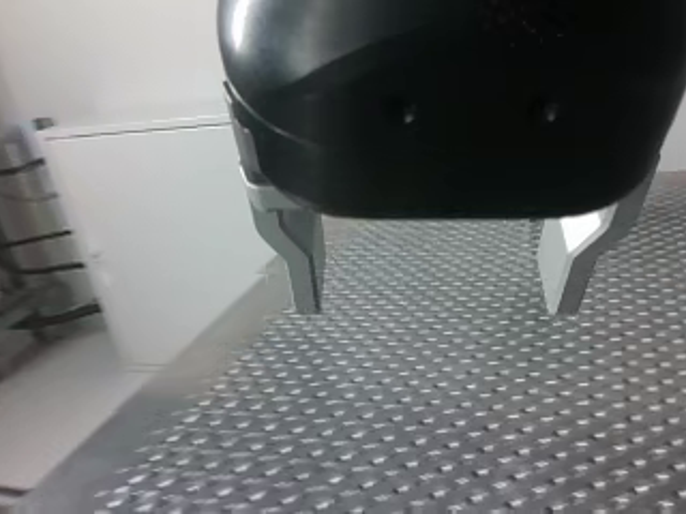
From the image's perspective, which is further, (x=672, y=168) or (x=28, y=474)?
(x=28, y=474)

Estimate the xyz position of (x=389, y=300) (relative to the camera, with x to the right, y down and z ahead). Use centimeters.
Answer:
(4.0, 3.8, 56.5)

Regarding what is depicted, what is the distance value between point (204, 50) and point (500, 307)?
4.788ft

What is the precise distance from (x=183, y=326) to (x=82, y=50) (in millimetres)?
837

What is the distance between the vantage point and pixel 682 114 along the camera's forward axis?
3.773ft

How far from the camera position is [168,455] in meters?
0.409

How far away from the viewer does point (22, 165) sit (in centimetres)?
210.1

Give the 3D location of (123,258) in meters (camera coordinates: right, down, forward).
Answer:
(-0.594, 0.004, 1.816)

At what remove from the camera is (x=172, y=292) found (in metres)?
1.803

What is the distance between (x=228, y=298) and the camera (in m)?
1.737

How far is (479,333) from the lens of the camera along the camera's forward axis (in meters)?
0.488

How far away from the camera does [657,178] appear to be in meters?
0.761

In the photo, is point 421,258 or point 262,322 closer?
point 262,322

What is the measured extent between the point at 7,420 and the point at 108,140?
91.6 cm

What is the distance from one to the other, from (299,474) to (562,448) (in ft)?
0.491

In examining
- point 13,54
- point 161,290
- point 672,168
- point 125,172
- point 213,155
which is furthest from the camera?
point 13,54

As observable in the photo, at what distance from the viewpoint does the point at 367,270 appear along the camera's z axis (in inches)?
24.97

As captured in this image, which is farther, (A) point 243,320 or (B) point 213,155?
(B) point 213,155

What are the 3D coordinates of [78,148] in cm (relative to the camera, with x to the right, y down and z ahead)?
(-66.1, -27.0, 169.5)

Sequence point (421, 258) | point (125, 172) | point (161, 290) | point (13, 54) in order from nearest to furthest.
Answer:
1. point (421, 258)
2. point (125, 172)
3. point (161, 290)
4. point (13, 54)

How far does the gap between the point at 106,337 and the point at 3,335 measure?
32.5 cm

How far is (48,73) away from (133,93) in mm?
304

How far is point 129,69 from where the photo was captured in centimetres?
188.5
